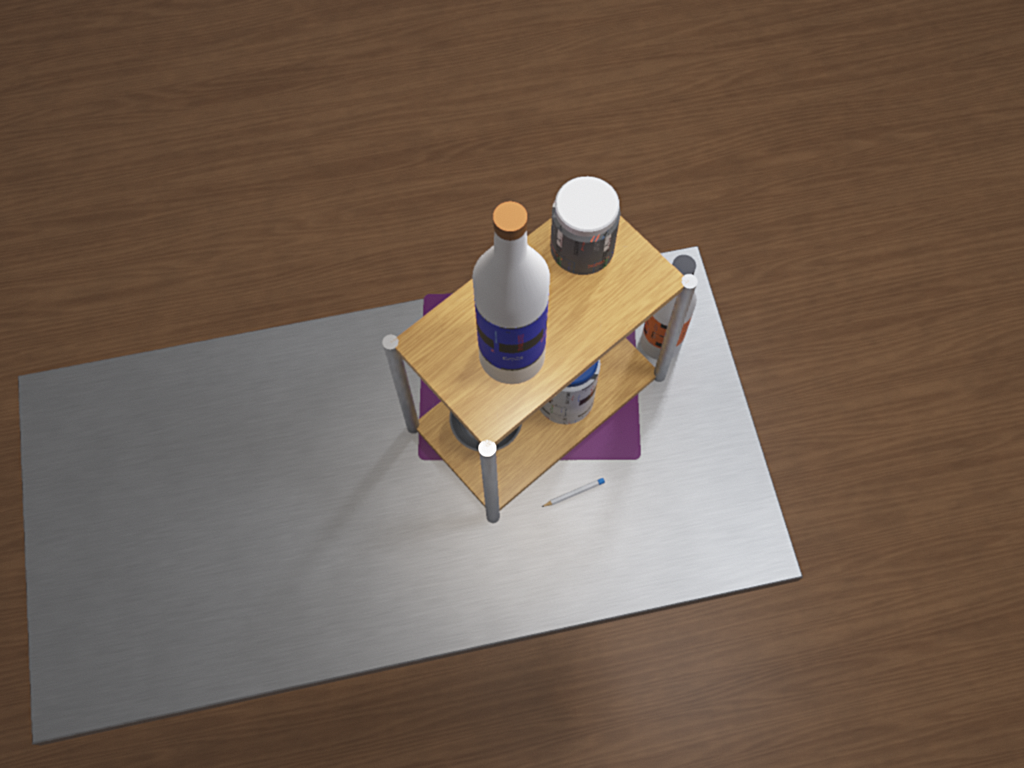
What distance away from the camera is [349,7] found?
2.891m

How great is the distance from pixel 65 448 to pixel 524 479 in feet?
2.110

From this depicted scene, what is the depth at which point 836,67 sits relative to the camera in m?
2.807

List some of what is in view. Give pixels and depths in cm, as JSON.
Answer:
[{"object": "pencil", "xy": [575, 492], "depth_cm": 144.5}]

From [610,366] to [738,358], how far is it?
106.0cm

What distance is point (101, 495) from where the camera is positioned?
1.455 meters

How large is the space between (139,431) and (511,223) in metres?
0.793

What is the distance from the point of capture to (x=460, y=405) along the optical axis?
1190 mm

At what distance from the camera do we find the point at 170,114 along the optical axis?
2762mm

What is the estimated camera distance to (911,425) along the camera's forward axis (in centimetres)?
242.8

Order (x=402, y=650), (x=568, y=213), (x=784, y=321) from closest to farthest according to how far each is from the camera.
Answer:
1. (x=568, y=213)
2. (x=402, y=650)
3. (x=784, y=321)

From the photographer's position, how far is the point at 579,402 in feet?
4.592

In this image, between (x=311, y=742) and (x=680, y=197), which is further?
(x=680, y=197)

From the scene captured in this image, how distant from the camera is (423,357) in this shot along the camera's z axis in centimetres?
121.3

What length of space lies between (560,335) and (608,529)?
338mm

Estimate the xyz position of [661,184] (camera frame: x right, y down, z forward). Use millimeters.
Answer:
(377, -503, 2674)

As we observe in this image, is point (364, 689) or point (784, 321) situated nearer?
point (364, 689)

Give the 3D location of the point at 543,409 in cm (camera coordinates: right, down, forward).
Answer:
(4.3, 3.5, 145.7)
